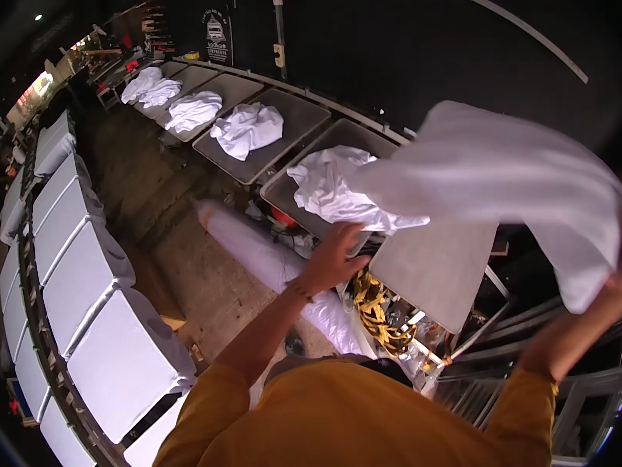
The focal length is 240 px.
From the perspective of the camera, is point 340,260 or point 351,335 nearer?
point 340,260

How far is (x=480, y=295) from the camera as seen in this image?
4867 millimetres

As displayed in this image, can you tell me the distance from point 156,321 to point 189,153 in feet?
5.60

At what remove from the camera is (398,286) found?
709mm

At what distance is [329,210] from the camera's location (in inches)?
30.68

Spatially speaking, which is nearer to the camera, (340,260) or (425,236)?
(340,260)

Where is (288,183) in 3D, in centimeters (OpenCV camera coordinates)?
(-7.9, -18.0, 84.5)

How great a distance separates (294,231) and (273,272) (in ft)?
0.94

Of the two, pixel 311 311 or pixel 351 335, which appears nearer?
pixel 351 335

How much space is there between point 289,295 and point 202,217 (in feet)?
4.34

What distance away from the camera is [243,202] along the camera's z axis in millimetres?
1776

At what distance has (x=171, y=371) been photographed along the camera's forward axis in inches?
22.10

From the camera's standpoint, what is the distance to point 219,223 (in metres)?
1.45

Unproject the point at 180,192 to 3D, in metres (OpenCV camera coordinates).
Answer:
(-1.104, -0.346, 1.789)

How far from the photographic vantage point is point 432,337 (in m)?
1.36

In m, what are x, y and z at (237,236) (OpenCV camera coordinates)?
(-0.456, 0.021, 1.437)

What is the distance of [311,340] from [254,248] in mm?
670

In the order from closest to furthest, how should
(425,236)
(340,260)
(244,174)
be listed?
(340,260), (425,236), (244,174)

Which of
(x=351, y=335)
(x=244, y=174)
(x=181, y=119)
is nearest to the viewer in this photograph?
(x=244, y=174)

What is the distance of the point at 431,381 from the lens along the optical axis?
1.23m

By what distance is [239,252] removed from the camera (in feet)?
4.86

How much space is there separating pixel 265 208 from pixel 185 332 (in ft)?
3.27

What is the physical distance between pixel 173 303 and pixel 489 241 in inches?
72.63
